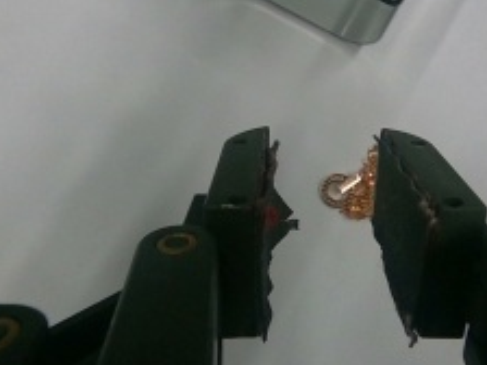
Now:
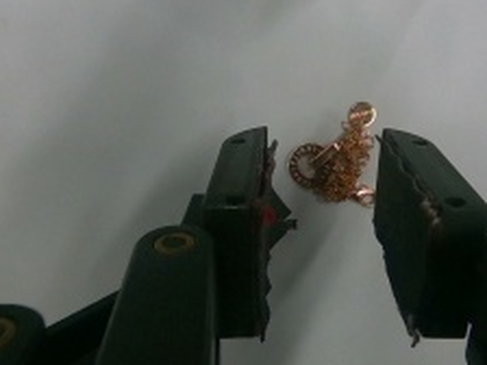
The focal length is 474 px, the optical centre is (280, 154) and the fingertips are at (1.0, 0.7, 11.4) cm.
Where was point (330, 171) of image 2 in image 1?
[353, 196]
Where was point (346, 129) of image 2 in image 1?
[366, 164]
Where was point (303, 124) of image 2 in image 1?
[331, 160]
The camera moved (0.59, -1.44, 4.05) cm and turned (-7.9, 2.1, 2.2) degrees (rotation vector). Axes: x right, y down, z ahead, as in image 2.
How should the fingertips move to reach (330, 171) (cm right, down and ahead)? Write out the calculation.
In image 1: (353, 196)
Lens distortion: small
Corrected for the turn = (353, 196) rotated by (7.9, -2.1, -2.2) degrees = (335, 128)
Shift in y = 128 − 171 = -43 px
Pixels from centre = 128 − 154 = -26 px
Depth = (focal length × move down − pixels from centre × move ahead) ÷ shift = (474 × (-1.44) − (-26) × 4.05) ÷ (-43) = (-682.56 − (-105.3)) ÷ (-43) = -577.26 ÷ (-43) = 13.4 cm
Right of the camera = (x − centre x) × depth ÷ focal length = (330 − 280) × 13.4 ÷ 474 = 1.4 cm
Down from the camera = (y − centre y) × depth ÷ focal length = (171 − 154) × 13.4 ÷ 474 = 0.5 cm
From the fingertips = (right, down, depth) − fingertips = (1.4, 0.5, 13.4) − (1.0, 0.7, 11.4) = (0.4, -0.2, 2.0) cm
Would the fingertips close on that exact spot? no
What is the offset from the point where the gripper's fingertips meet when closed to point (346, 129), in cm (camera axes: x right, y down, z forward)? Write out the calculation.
In image 1: (366, 164)
Lens distortion: small
Corrected for the turn = (366, 164) rotated by (7.9, -2.1, -2.2) degrees = (348, 96)
Shift in y = 96 − 129 = -33 px
Pixels from centre = 96 − 154 = -58 px
Depth = (focal length × move down − pixels from centre × move ahead) ÷ shift = (474 × (-1.44) − (-58) × 4.05) ÷ (-33) = (-682.56 − (-234.9)) ÷ (-33) = -447.66 ÷ (-33) = 13.6 cm
Right of the camera = (x − centre x) × depth ÷ focal length = (346 − 280) × 13.6 ÷ 474 = 1.9 cm
Down from the camera = (y − centre y) × depth ÷ focal length = (129 − 154) × 13.6 ÷ 474 = -0.7 cm
From the fingertips = (right, down, depth) − fingertips = (1.9, -0.7, 13.6) − (1.0, 0.7, 11.4) = (0.9, -1.4, 2.2) cm
Would the fingertips close on that exact spot? no
